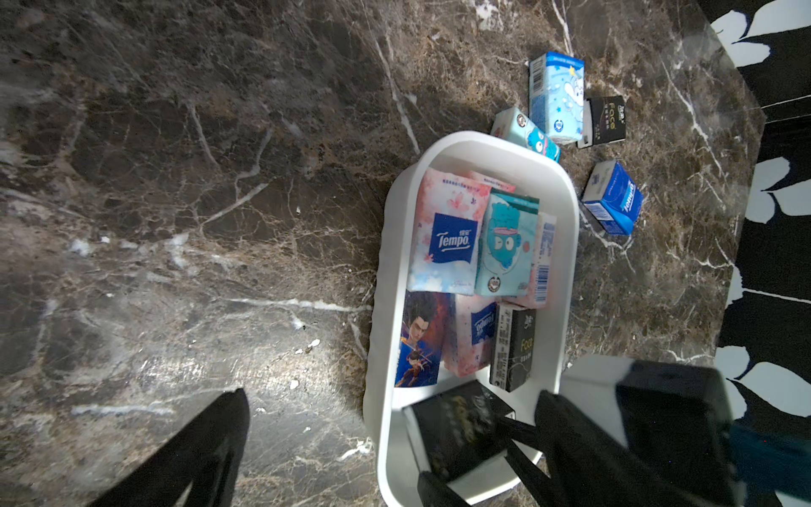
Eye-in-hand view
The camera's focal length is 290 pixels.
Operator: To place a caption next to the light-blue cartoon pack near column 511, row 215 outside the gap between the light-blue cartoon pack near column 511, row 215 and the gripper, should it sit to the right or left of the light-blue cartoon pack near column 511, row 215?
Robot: Right.
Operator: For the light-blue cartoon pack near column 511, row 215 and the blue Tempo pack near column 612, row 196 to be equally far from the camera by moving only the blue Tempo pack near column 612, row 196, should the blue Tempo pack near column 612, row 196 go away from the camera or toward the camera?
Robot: Toward the camera.
